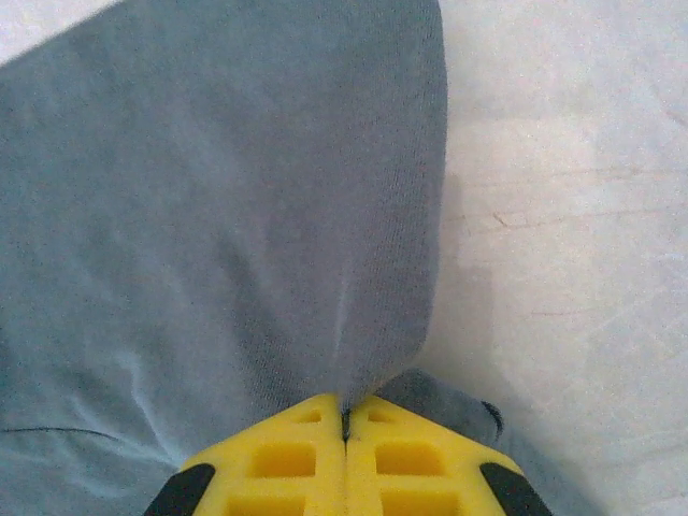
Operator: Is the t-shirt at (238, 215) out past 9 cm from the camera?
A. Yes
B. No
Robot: A
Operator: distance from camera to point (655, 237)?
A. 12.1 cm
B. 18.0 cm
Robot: A
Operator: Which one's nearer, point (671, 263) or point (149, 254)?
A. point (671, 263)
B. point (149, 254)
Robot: A
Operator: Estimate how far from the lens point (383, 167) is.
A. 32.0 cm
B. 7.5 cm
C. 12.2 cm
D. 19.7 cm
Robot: C
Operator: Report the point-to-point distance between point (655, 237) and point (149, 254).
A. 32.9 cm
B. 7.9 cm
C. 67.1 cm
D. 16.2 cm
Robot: D
